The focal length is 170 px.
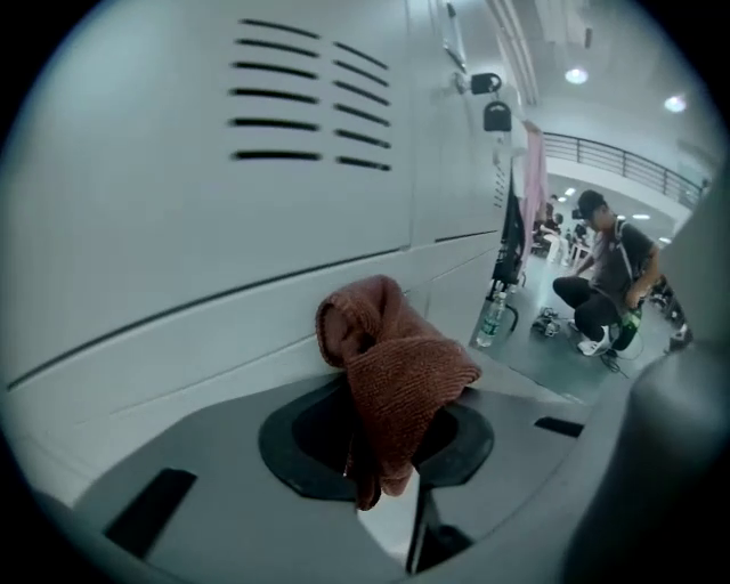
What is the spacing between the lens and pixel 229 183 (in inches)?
1.30

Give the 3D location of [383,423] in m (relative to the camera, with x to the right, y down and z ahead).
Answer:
(0.008, 0.063, 0.070)

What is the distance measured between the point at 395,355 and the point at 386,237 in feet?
0.18

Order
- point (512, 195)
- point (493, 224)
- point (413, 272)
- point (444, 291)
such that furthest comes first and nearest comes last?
point (512, 195), point (493, 224), point (444, 291), point (413, 272)

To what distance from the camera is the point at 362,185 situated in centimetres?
6.0

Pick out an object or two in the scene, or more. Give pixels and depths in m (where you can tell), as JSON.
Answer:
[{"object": "padlock", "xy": [496, 114]}, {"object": "person", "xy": [599, 280]}, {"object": "rust-red knitted cloth", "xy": [394, 363], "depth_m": 0.077}, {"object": "water bottle", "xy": [491, 322]}, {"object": "pale grey locker door", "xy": [217, 240], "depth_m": 0.036}]

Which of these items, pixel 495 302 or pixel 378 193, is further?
pixel 495 302

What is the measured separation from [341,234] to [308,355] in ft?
0.22

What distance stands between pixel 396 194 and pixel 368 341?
0.241ft

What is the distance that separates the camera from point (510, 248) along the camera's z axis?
74.4 centimetres

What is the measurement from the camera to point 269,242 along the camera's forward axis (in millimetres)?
46

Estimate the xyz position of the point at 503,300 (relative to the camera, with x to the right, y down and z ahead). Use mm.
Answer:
(742, 51, 786)

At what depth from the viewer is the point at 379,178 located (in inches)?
2.50

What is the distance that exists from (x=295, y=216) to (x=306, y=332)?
2.26 inches

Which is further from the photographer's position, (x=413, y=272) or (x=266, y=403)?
(x=413, y=272)

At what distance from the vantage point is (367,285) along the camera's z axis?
0.09 meters

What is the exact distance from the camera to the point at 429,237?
10.4cm

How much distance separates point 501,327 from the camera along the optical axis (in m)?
0.96
